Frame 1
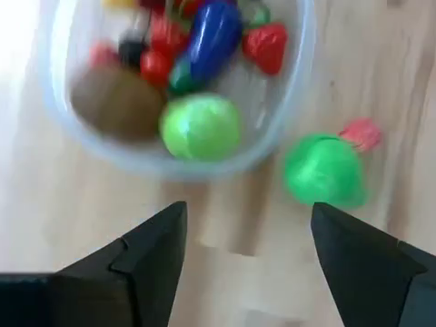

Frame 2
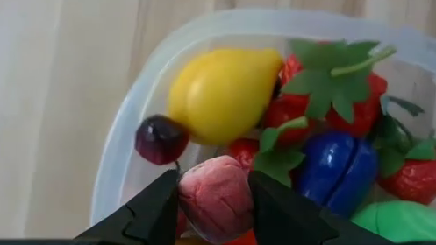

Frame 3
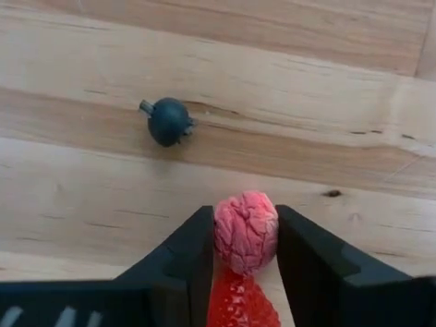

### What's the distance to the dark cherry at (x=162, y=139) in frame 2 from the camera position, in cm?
11.5 centimetres

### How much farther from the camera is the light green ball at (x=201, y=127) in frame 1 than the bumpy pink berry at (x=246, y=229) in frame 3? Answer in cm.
8.8 centimetres

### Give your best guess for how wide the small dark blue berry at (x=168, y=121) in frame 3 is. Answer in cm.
1.4 centimetres

